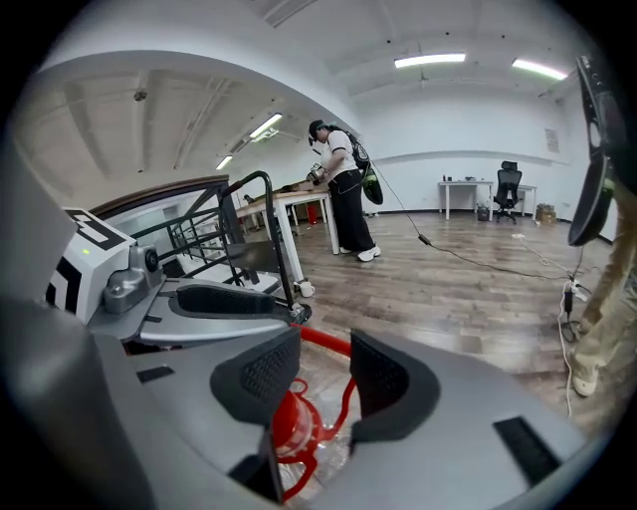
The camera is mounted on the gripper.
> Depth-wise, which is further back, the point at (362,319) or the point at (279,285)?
the point at (279,285)
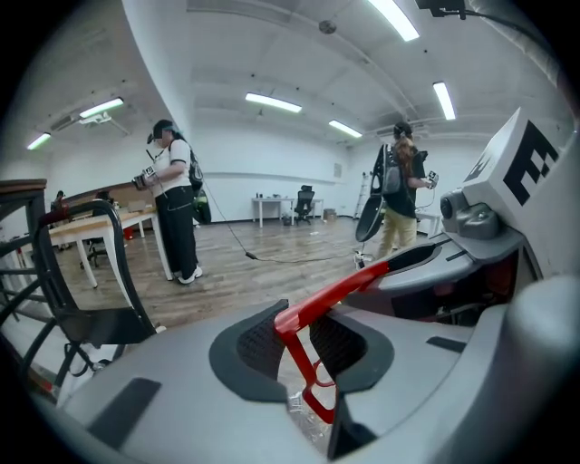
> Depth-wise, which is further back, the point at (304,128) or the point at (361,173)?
the point at (361,173)
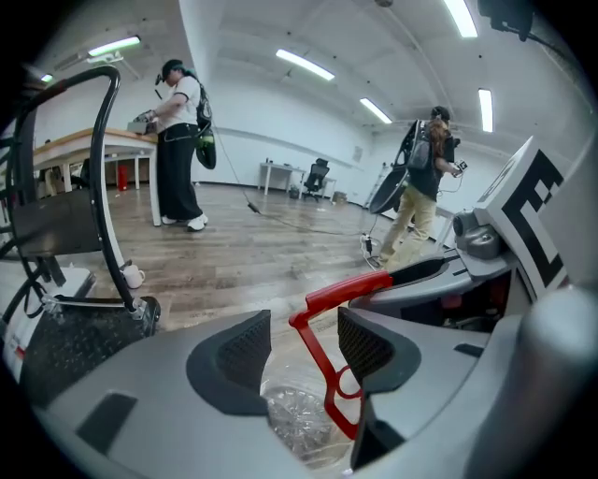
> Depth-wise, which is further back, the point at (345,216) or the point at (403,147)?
the point at (345,216)
